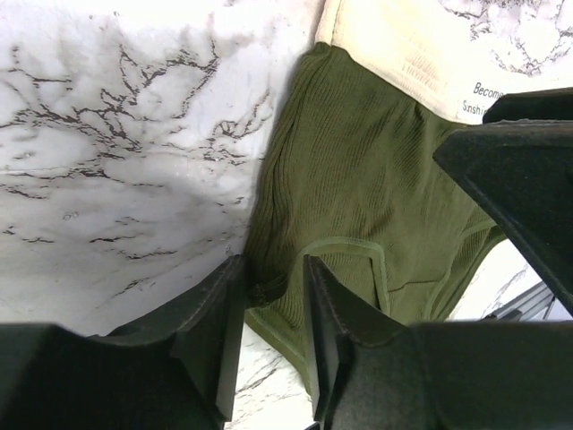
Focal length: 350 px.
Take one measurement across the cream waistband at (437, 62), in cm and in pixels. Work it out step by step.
Real size ≈ 5.1 cm
Edges: (417, 100), (461, 21)
Size in pixels = √((461 − 417)² + (100 − 21)²) = 90 px
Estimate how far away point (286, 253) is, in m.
0.165
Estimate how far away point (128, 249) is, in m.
0.120
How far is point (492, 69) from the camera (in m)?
0.233
